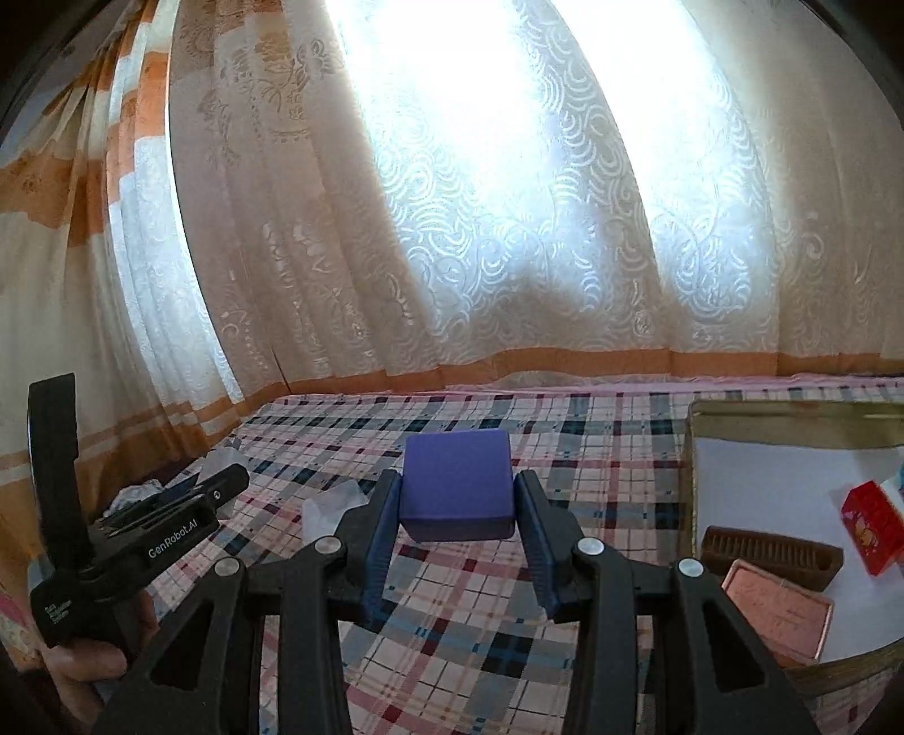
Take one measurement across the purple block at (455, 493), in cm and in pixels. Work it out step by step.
True size ≈ 4.0 cm
Edges: (453, 431), (458, 541)
Size in the image = √((458 - 453)² + (541 - 431)²) = 110 px
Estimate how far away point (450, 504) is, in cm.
10.8
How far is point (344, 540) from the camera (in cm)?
7.9
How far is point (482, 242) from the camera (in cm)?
36.7
